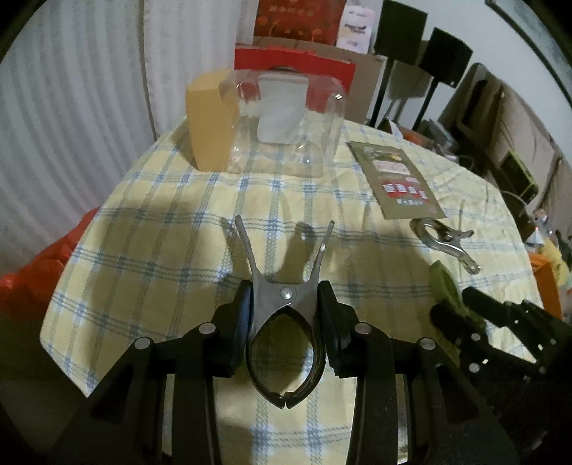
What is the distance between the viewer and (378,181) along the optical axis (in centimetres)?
19.9

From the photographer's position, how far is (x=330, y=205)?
0.171m

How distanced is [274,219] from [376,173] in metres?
0.124

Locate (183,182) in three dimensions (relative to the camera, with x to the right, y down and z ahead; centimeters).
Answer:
(-8.4, -3.9, 16.7)

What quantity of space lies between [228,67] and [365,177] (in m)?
0.363

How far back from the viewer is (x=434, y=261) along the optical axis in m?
0.152

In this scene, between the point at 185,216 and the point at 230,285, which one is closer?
the point at 230,285

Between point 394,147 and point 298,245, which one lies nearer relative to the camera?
point 298,245

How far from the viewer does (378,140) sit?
259mm

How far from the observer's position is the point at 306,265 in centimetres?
13.7

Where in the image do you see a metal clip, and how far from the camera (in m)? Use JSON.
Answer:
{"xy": [286, 322], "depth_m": 0.116}

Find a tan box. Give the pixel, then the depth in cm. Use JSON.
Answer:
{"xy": [211, 122], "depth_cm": 15.7}

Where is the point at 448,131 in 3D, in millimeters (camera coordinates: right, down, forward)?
(770, -462, 745)

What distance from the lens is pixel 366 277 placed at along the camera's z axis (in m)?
0.136

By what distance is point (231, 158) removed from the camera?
18.9cm

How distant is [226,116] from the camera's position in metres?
0.158

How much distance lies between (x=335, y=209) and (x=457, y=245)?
13.1cm

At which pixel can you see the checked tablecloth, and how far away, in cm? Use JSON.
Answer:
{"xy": [161, 222], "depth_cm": 14.2}

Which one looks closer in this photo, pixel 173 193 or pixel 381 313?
pixel 381 313

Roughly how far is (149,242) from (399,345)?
0.504 ft

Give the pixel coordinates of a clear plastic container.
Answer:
(282,118)
